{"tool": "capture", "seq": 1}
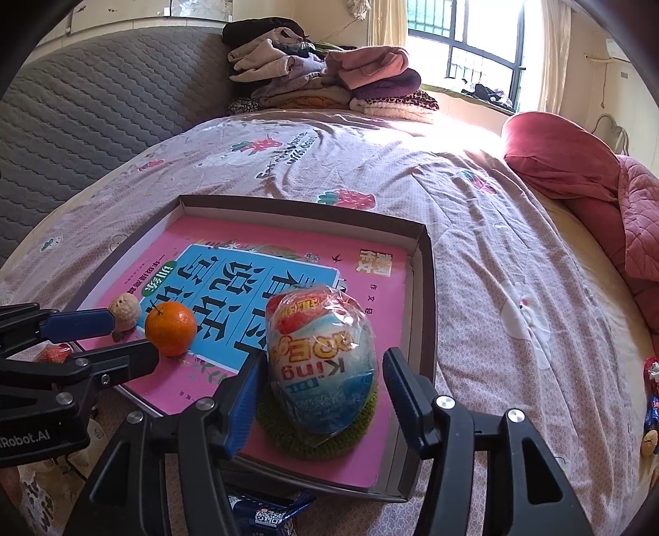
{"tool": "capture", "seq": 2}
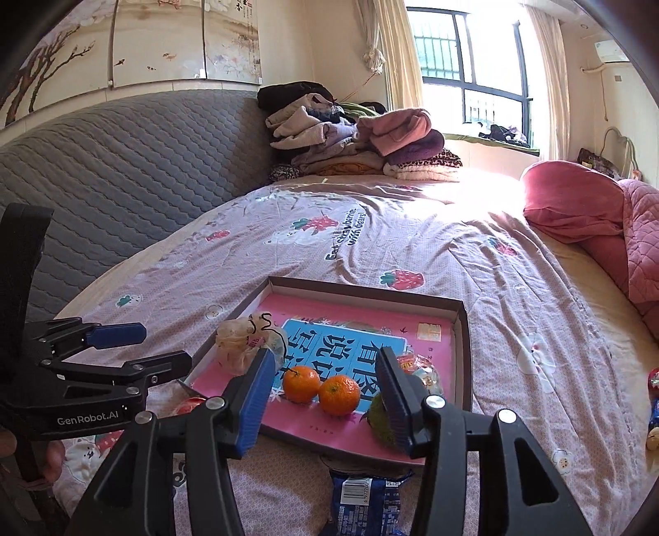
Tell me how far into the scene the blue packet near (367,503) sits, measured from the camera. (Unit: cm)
13.2 cm
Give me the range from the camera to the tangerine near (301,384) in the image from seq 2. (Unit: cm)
23.3 cm
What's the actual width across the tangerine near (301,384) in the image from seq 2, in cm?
3.8 cm
